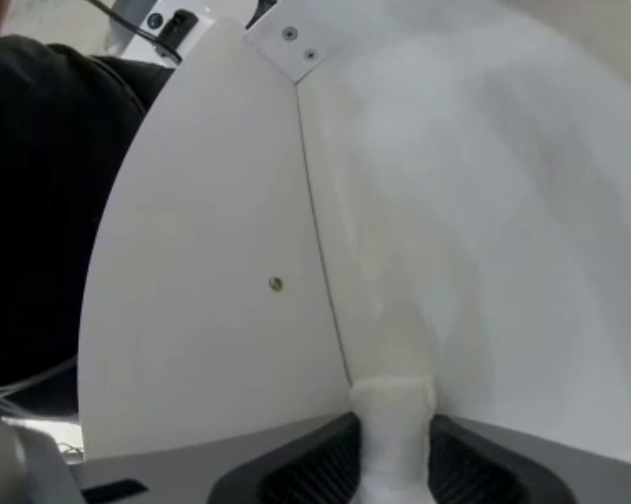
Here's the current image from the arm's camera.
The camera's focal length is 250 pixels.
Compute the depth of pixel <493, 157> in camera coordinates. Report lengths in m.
I'd say 0.108 m.
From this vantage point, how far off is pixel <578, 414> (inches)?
2.0 in from the camera.
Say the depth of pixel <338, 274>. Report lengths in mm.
It's roughly 161 mm from the lens.
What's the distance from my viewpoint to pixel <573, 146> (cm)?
Maybe 7.9 cm.
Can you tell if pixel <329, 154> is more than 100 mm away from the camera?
yes
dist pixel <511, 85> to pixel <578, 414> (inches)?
Around 7.1 in.
